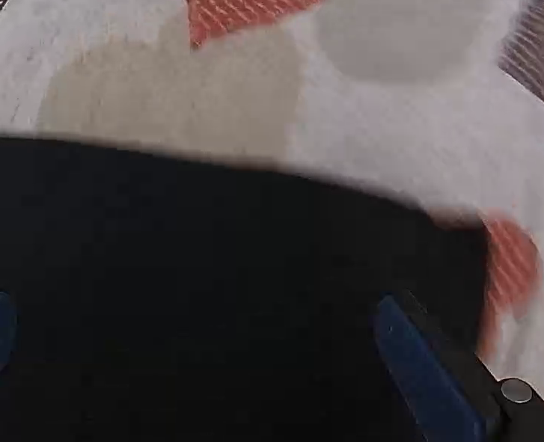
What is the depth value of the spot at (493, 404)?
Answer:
7 centimeters from the camera.
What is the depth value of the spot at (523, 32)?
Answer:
19 centimeters from the camera.
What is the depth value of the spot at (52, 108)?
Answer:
19 centimeters from the camera.
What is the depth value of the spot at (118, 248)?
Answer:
16 centimeters from the camera.
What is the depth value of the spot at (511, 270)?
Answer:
16 centimeters from the camera.
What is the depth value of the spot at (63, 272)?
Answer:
15 centimeters from the camera.
